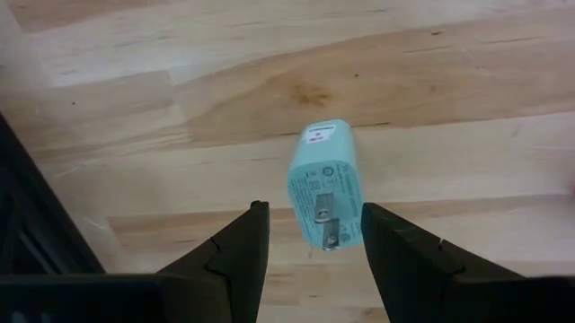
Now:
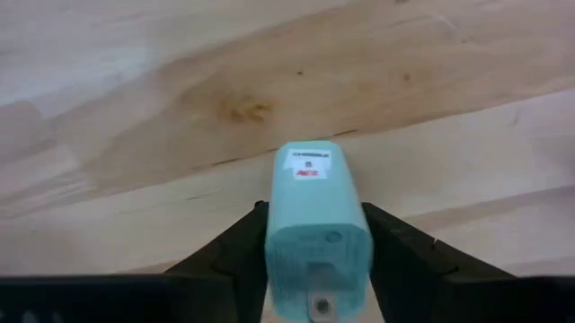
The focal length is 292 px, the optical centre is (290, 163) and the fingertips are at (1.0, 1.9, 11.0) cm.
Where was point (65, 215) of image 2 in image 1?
[162, 159]
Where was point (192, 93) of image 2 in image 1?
[277, 80]
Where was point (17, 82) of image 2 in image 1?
[164, 56]
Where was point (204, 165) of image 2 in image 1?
[274, 134]
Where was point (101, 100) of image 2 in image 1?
[215, 76]
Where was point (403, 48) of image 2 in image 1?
[433, 66]
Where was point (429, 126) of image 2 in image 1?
[445, 128]
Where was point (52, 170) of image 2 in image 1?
[164, 123]
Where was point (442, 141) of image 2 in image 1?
[453, 141]
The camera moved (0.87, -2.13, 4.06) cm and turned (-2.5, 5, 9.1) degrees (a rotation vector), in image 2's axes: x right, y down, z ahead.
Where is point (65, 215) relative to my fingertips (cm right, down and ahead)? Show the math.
Match in image 1: (162, 159)
Lens distortion: small
Without the rotation = (162, 159) rotated by (2.5, -5, -9.1) degrees = (130, 169)
Parallax in x = 130 − 65 = 65 px
Pixels from centre = 130 − 290 = -160 px
Depth = (focal length × move right − pixels from centre × move ahead) / parallax = (292 × 0.87 − (-160) × 4.06) / 65 = (254.04 − (-649.6)) / 65 = 903.64 / 65 = 13.9 cm
Right of the camera ≈ -10.9 cm
Down from the camera ≈ 2.5 cm
From the fingertips = (right, down, depth) − fingertips = (-10.9, 2.5, 13.9) − (1.0, 1.9, 11.0) = (-11.9, 0.6, 2.9) cm
Between the fingers? no
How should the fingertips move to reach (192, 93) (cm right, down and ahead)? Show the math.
Match in image 1: (277, 80)
Lens distortion: small
Without the rotation = (277, 80) rotated by (2.5, -5, -9.1) degrees = (237, 70)
Parallax in x = 237 − 192 = 45 px
Pixels from centre = 237 − 290 = -53 px
Depth = (focal length × move right − pixels from centre × move ahead) / parallax = (292 × 0.87 − (-53) × 4.06) / 45 = (254.04 − (-215.18)) / 45 = 469.22 / 45 = 10.4 cm
Right of the camera = (x − centre x) × depth / focal length = (192 − 290) × 10.4 / 292 = -3.5 cm
Down from the camera = (y − centre y) × depth / focal length = (93 − 163) × 10.4 / 292 = -2.5 cm
From the fingertips = (right, down, depth) − fingertips = (-3.5, -2.5, 10.4) − (1.0, 1.9, 11.0) = (-4.5, -4.4, -0.6) cm
Between the fingers? no
